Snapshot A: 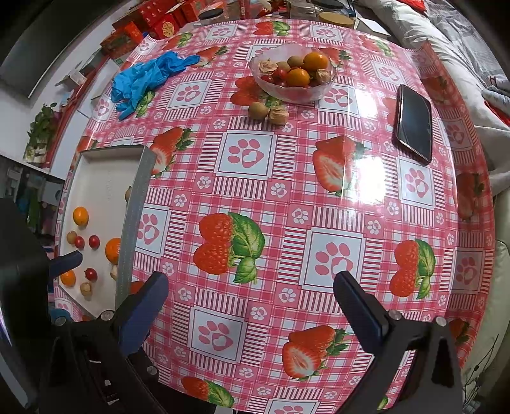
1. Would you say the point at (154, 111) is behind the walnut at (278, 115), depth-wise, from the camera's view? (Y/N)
Y.
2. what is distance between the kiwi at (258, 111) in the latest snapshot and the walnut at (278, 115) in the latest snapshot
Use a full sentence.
Measured in 3D, the distance from the kiwi at (258, 111) in the latest snapshot to the walnut at (278, 115) in the latest snapshot is 3.0 cm.
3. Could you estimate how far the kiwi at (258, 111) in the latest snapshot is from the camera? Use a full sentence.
The camera is separated from the kiwi at (258, 111) in the latest snapshot by 24.1 cm.
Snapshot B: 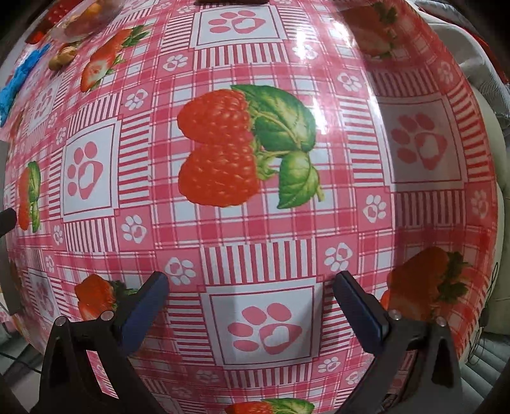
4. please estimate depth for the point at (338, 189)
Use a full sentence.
In camera coordinates, the point at (338, 189) has a depth of 11.2 cm.
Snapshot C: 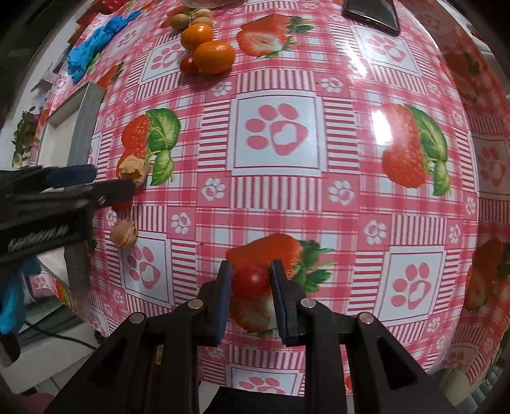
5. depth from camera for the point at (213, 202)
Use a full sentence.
Relative to the camera, the point at (213, 202) sits at a depth of 15.4 cm.
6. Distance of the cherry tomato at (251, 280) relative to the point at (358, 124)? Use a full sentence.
From the point at (358, 124) to the cherry tomato at (251, 280) it is 14.2 cm.
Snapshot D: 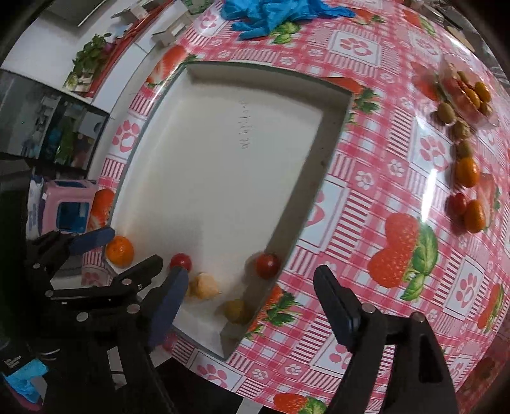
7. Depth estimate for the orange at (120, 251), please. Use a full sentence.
The orange at (120, 251) sits 20.8 cm from the camera.
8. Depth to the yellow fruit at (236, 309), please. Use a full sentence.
The yellow fruit at (236, 309) appears at a camera distance of 17.2 cm.
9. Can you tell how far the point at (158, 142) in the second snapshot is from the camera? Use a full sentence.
The camera depth at the point at (158, 142) in the second snapshot is 11.0 cm.
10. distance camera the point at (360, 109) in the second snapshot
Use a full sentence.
Seen from the camera, the point at (360, 109) in the second snapshot lies at a depth of 10.8 cm.
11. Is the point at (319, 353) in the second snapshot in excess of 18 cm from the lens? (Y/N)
N.
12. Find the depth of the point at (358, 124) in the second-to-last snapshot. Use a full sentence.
The distance from the camera to the point at (358, 124) in the second-to-last snapshot comes out to 12.7 cm.
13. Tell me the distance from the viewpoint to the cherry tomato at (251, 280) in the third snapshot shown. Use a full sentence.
The camera is separated from the cherry tomato at (251, 280) in the third snapshot shown by 11.1 cm.
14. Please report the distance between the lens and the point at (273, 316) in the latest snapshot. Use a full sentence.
Seen from the camera, the point at (273, 316) in the latest snapshot lies at a depth of 18.5 cm.
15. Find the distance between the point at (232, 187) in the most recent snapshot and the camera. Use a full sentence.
Looking through the camera, the point at (232, 187) in the most recent snapshot is about 19.8 cm away.
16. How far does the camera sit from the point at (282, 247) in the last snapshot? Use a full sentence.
The point at (282, 247) in the last snapshot appears at a camera distance of 18.3 cm.
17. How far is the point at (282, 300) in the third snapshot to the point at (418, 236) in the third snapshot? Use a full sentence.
Measured in 3D, the distance from the point at (282, 300) in the third snapshot to the point at (418, 236) in the third snapshot is 13.4 cm.
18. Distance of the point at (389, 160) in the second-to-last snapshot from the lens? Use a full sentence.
From where the picture was taken, the point at (389, 160) in the second-to-last snapshot is about 12.3 cm away.
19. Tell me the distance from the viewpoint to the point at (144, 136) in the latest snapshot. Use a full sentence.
Looking through the camera, the point at (144, 136) in the latest snapshot is about 20.5 cm away.
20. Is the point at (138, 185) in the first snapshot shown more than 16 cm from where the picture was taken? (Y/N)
Y.
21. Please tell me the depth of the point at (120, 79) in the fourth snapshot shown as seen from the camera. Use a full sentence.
Looking through the camera, the point at (120, 79) in the fourth snapshot shown is about 91.0 cm away.
